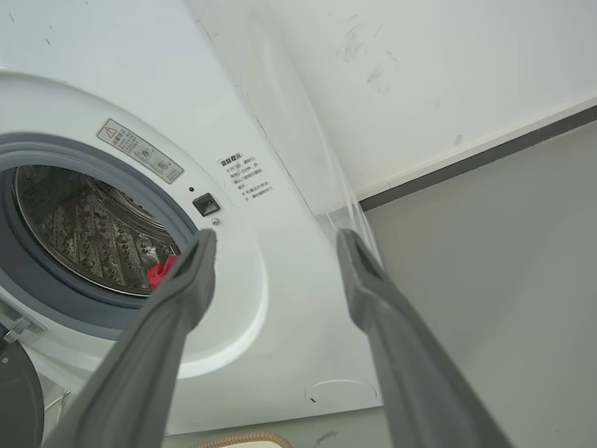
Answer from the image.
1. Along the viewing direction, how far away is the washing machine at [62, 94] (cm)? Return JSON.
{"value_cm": 24.7}
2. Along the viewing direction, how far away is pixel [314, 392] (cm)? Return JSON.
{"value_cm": 50.6}
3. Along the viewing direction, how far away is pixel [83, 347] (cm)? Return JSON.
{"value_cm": 48.9}
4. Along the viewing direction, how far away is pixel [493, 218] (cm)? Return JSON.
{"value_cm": 74.6}
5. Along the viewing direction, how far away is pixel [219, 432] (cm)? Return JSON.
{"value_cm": 62.6}
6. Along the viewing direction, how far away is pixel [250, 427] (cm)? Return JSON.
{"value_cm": 60.6}
